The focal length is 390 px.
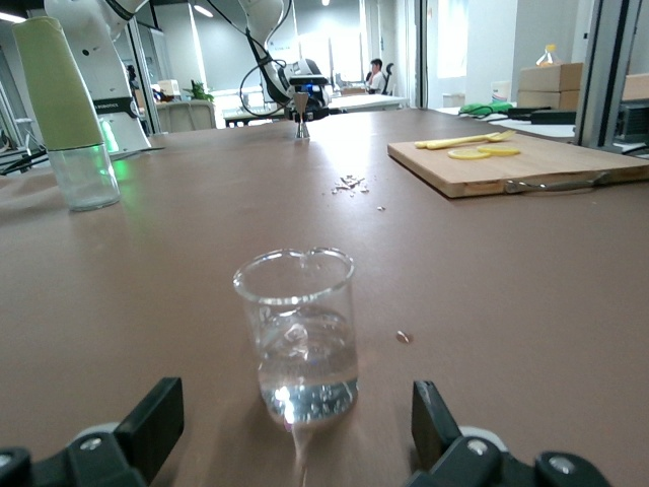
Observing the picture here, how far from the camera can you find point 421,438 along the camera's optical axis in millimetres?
136

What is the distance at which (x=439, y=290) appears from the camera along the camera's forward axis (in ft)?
0.820

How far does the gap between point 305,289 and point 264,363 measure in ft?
0.185

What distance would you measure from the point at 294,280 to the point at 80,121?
0.452m

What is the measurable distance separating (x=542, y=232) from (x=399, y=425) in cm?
23.9

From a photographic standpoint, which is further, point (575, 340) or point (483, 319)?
point (483, 319)

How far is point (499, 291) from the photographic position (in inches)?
9.52

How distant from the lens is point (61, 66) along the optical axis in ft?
1.588

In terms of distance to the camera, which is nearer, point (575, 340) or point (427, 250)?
point (575, 340)

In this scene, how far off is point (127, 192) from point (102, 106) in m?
0.532

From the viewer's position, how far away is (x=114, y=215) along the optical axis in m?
0.496

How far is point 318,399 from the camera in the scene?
16.0cm

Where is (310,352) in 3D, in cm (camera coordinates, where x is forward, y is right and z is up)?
(16.4, -0.7, -4.5)

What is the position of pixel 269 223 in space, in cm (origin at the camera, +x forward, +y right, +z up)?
(41.0, -6.0, 2.2)

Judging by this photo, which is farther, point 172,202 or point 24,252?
point 172,202

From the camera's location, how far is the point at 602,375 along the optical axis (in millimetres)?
167

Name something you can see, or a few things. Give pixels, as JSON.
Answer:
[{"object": "beaker", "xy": [299, 341]}]

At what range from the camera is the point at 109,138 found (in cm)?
102.2
